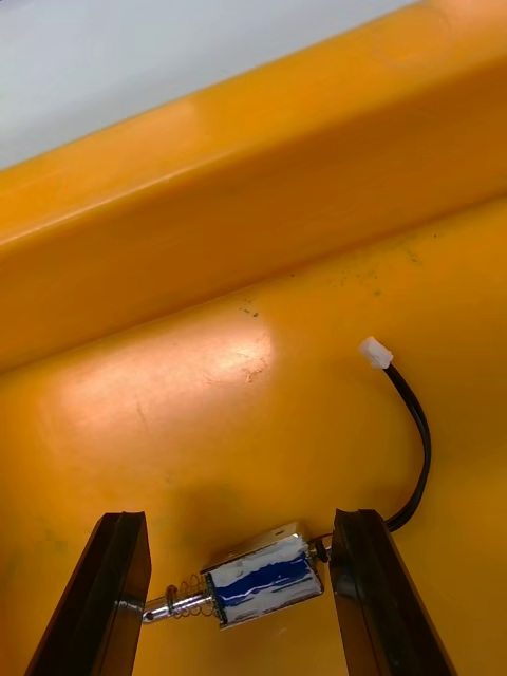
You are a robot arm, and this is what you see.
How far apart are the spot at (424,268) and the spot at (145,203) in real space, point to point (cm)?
approx 9.0 centimetres
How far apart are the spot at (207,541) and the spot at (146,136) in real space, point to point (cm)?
approx 11.2 centimetres
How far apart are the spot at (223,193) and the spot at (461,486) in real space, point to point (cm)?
approx 10.4 centimetres
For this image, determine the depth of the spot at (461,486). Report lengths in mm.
That's 118 millimetres.
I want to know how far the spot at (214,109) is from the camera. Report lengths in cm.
Its depth is about 6.9 centimetres.
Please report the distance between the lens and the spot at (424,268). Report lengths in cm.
Around 12.6 centimetres.
